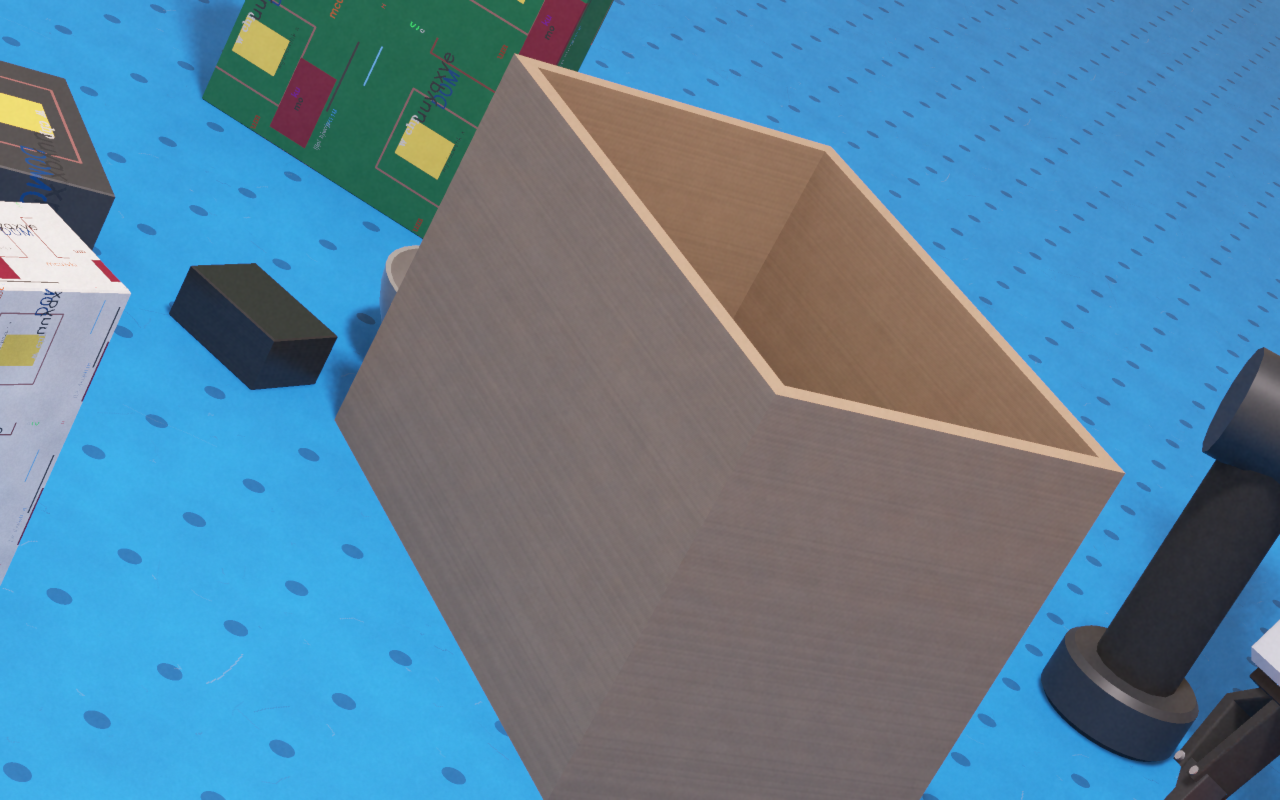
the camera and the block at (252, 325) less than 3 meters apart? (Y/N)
Y
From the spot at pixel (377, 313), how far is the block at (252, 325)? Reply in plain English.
Roughly 0.16 meters in a straight line.
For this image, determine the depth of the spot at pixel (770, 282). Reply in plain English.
Roughly 1.47 meters.
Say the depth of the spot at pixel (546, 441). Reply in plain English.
It's about 1.27 meters away.
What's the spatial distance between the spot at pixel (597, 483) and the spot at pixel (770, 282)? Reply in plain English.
Looks like 0.28 meters.
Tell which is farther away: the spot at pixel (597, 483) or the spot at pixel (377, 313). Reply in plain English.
That's the spot at pixel (377, 313).
